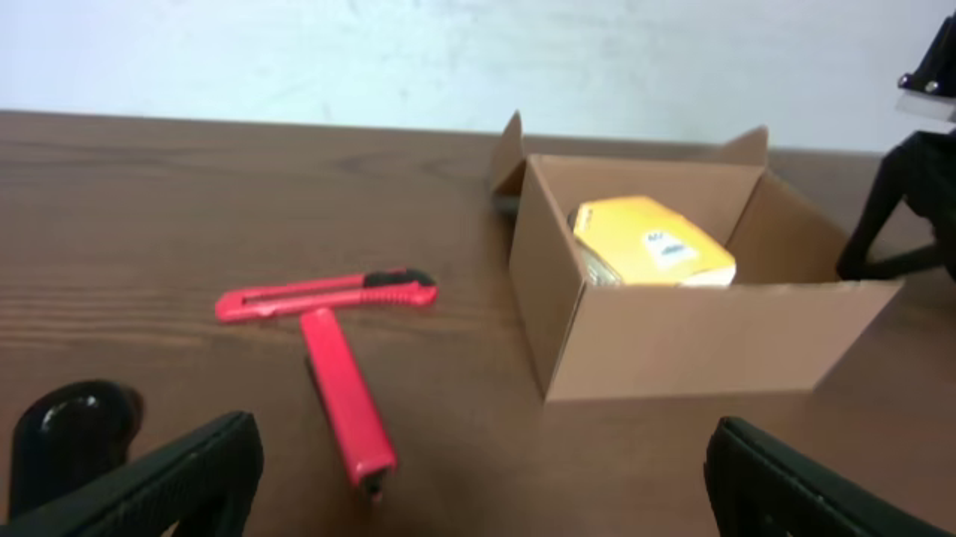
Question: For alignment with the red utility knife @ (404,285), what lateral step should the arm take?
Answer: left: 5.6 centimeters

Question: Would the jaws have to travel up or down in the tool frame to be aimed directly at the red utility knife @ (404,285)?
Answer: down

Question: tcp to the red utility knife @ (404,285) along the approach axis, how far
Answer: ~24.1 centimeters

